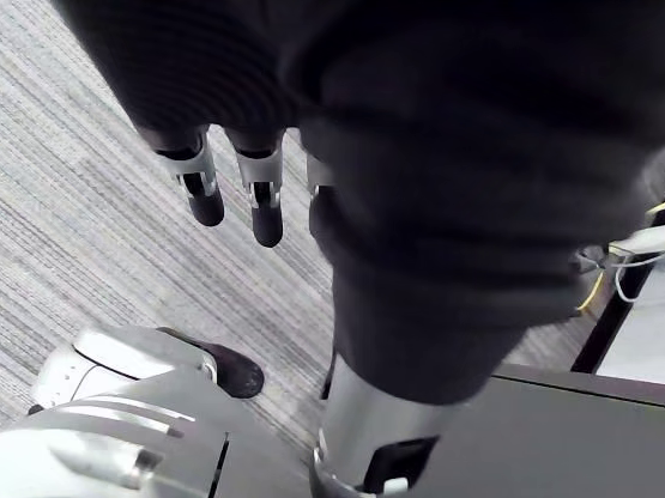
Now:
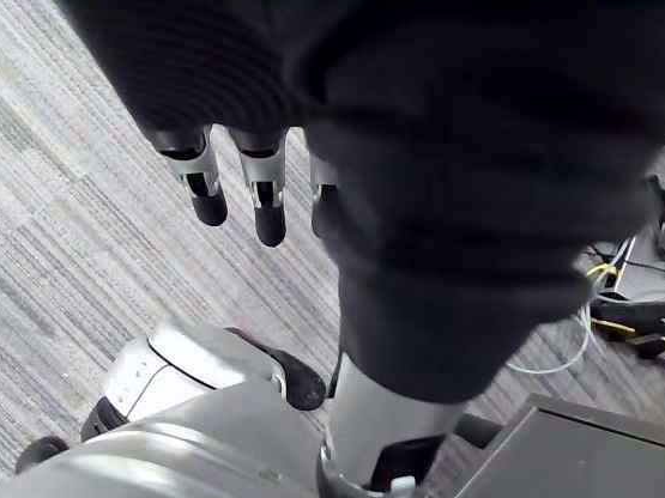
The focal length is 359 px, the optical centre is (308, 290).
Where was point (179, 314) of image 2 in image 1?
[103, 319]
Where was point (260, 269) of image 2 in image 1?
[185, 267]
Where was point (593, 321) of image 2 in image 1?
hidden
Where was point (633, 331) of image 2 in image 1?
hidden
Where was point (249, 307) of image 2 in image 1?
[179, 305]
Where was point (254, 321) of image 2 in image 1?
[185, 319]
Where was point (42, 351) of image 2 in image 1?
out of view
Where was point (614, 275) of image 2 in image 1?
hidden
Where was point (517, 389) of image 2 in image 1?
hidden
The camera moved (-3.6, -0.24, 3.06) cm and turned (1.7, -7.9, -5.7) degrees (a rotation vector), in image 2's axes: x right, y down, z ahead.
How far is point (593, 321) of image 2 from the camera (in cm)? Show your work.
Same point in image 1: hidden, so can't triangulate
Estimated depth: about 67.2 cm
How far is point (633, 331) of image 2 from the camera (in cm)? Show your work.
Same point in image 1: hidden, so can't triangulate
Estimated depth: about 65.8 cm
